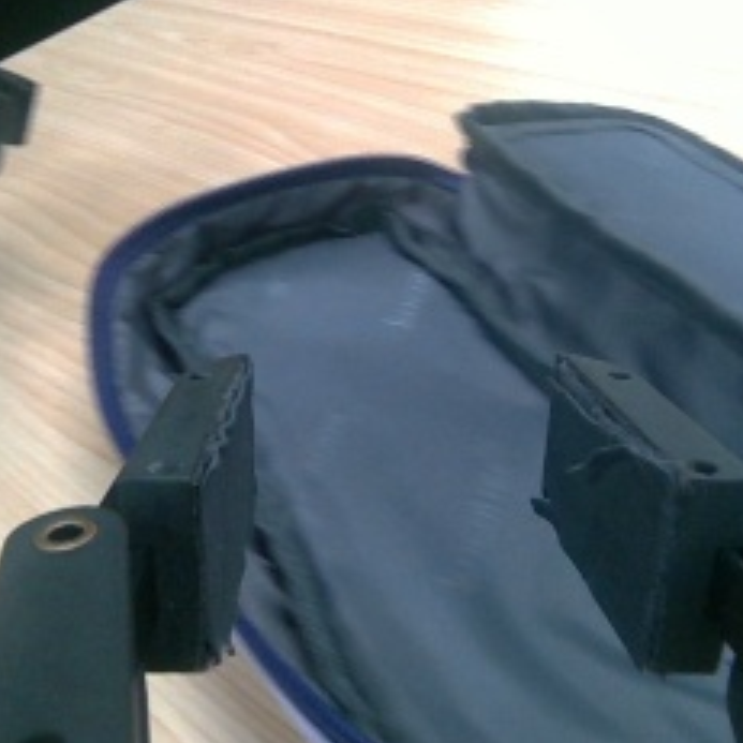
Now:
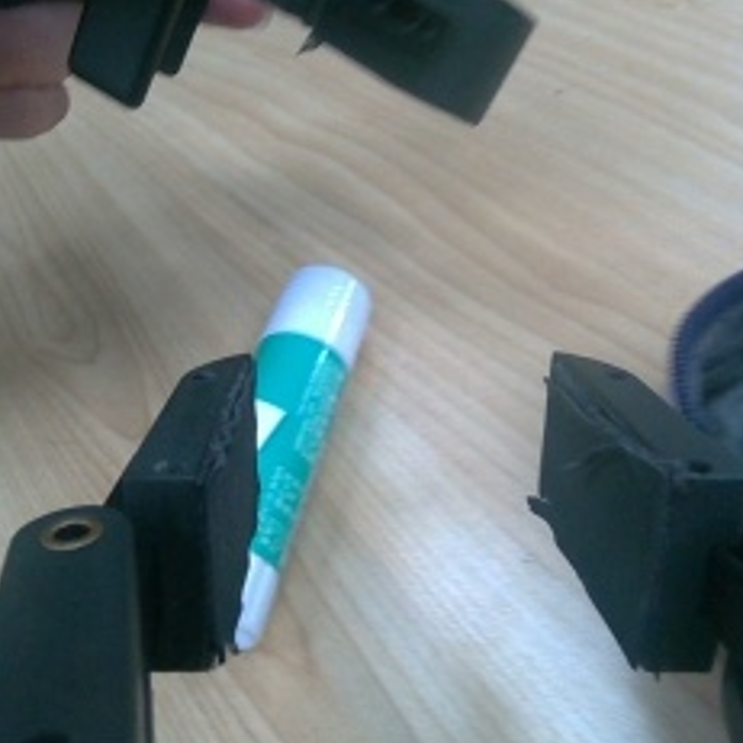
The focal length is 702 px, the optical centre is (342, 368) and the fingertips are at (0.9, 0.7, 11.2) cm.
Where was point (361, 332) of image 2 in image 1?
out of view
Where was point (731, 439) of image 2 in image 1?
[187, 330]
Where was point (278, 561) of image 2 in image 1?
out of view
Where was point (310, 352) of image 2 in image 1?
out of view
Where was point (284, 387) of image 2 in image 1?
out of view
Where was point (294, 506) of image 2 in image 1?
out of view
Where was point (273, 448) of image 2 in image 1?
out of view
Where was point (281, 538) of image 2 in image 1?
out of view
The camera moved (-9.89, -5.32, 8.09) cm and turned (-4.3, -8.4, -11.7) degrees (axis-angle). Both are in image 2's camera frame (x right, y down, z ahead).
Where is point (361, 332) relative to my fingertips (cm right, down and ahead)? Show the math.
Match in image 1: out of view, so can't triangulate
Depth ≈ 18.9 cm
Right of the camera = (x - centre x) · depth / focal length = (361 - 342) · 18.9 / 702 = 0.5 cm
Down from the camera = (y - centre y) · depth / focal length = (332 - 368) · 18.9 / 702 = -1.0 cm
From the fingertips = (right, down, depth) - fingertips = (0.5, -1.0, 18.9) - (0.9, 0.7, 11.2) = (-0.4, -1.7, 7.7) cm
Between the fingers? no
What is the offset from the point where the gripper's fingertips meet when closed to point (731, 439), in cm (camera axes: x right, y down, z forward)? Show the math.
Match in image 1: (187, 330)
Lens distortion: small
Without the rotation = (187, 330) rotated by (4.3, 8.4, 11.7) degrees = (307, 258)
Shift in x = 307 - 731 = -424 px
Pixels from centre = 307 - 342 = -35 px
Depth = (focal length · move right - pixels from centre · move ahead) / shift = (702 · (-9.89) - (-35) · 8.09) / (-424) = (-6942.78 - (-283.15)) / (-424) = -6659.63 / (-424) = 15.7 cm
Right of the camera = (x - centre x) · depth / focal length = (731 - 342) · 15.7 / 702 = 8.7 cm
Down from the camera = (y - centre y) · depth / focal length = (439 - 368) · 15.7 / 702 = 1.6 cm
From the fingertips = (right, down, depth) - fingertips = (8.7, 1.6, 15.7) - (0.9, 0.7, 11.2) = (7.8, 0.9, 4.5) cm
Between the fingers? no
